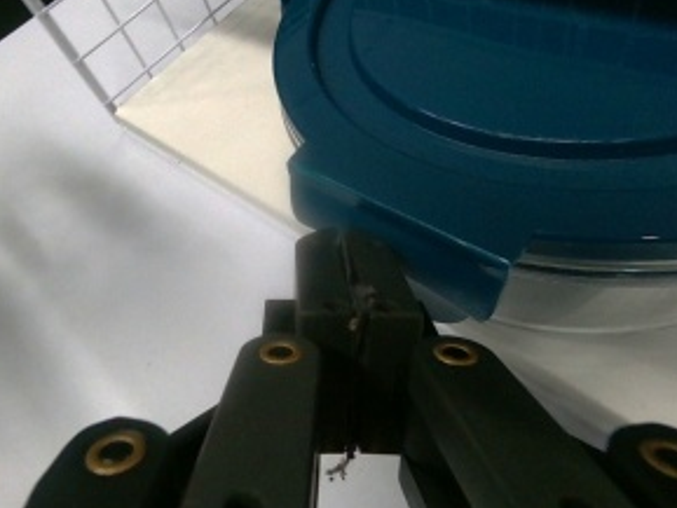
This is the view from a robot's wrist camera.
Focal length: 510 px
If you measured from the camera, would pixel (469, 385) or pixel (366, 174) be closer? Closer: pixel (469, 385)
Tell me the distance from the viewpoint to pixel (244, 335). Somewhere near 181 mm.
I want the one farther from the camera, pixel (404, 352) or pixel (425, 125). Pixel (425, 125) is the farther one.
